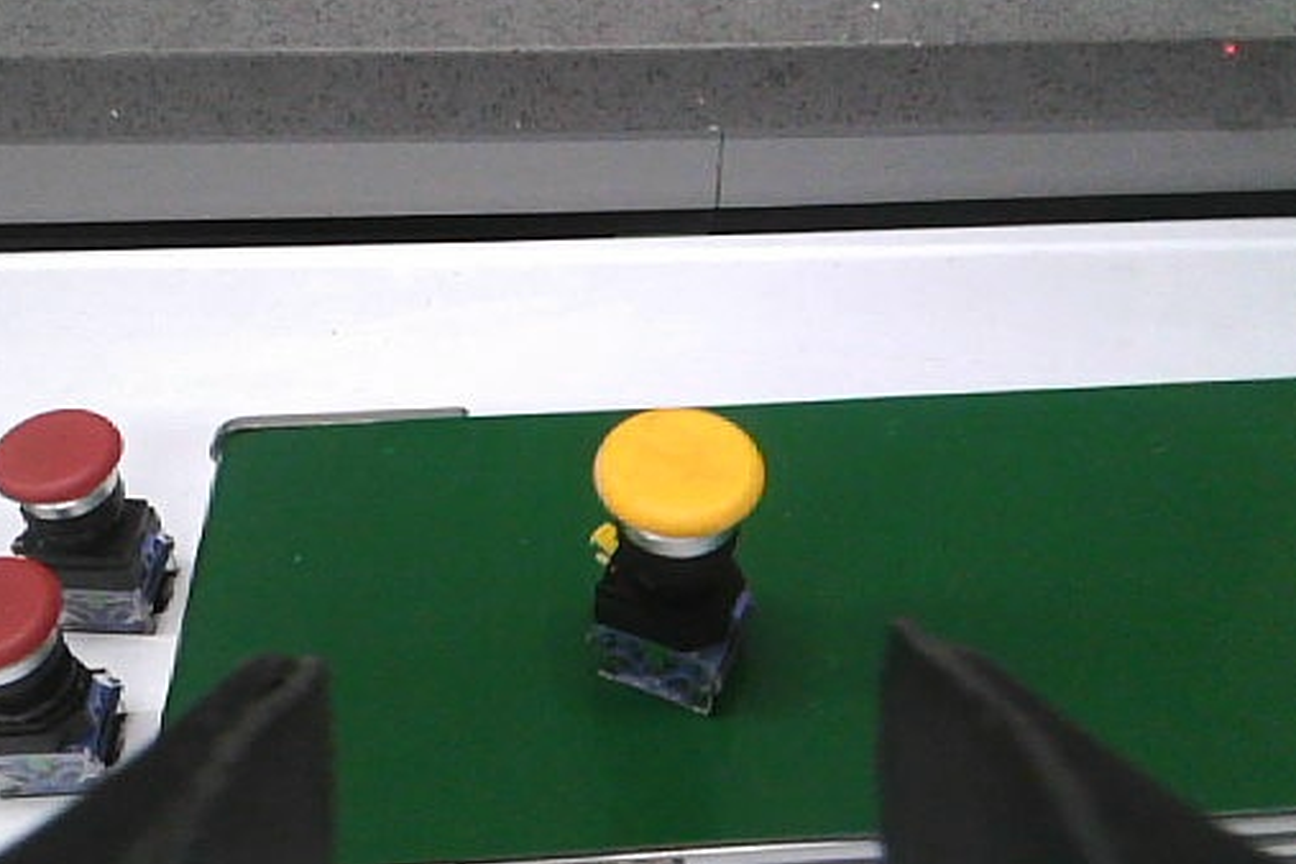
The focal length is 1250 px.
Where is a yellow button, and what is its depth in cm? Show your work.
Location: (676, 471)
Endpoints: (594, 474), (763, 474)
Size in the image = 763 - 594 = 169 px
Actual size ~ 3.8 cm
Distance = focal length * actual size / size in the image = 1250 * 3.8 / 169 = 28.1 cm
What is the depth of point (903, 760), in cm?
11.0
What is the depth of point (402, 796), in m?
0.30
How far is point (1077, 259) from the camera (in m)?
0.56
